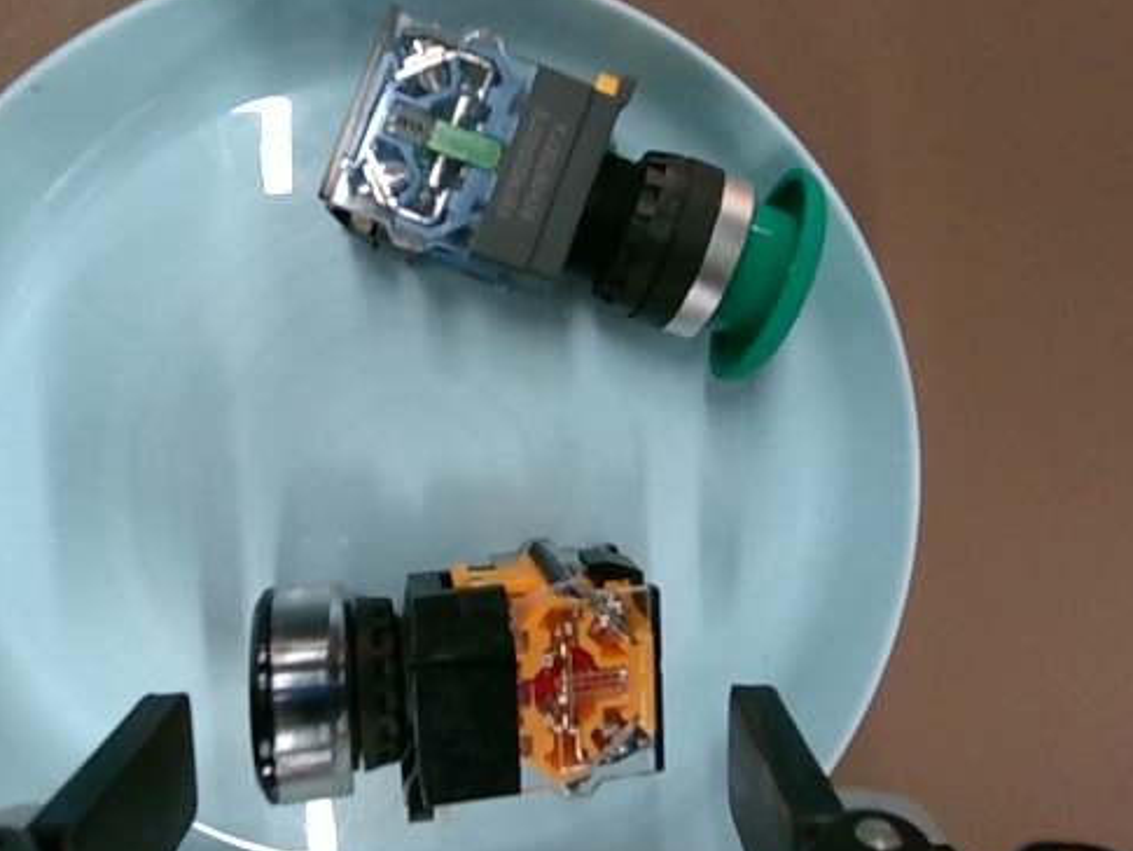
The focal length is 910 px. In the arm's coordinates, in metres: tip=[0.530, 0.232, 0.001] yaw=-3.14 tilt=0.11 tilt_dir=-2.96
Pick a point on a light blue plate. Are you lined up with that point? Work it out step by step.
Light blue plate: at (134, 396)
Spot straight below the gripper: (467, 708)
Gap right in the picture ≈ -0.058 m
Gap up in the picture ≈ 0.057 m
Picture right, in the arm's axes = (cos(yaw), sin(yaw)) = (cos(-3.14), sin(-3.14)) = (-1.000, -0.002)
Picture up, in the arm's axes = (-sin(yaw), cos(yaw)) = (0.002, -1.000)
Move = gap right · picture right + gap up · picture up = -0.058 · (-1.000, -0.002) + 0.057 · (0.002, -1.000) = (0.058, -0.057) m
Goal = tip + move = (0.530, 0.232) + (0.058, -0.057) = (0.588, 0.175) m
Distance to move = √(0.058² + (-0.057)²) = 0.081 m
Lined up (within 0.02 m)? 0.081 ≥ 0.02, so no
